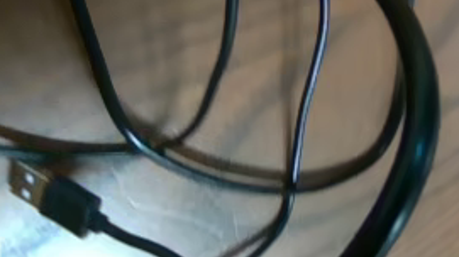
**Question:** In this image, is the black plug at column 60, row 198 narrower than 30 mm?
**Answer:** yes

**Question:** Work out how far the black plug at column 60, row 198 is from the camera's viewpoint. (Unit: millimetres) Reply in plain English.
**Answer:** That's 177 mm.

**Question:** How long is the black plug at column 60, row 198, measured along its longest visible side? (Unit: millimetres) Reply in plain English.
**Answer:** My estimate is 35 mm.

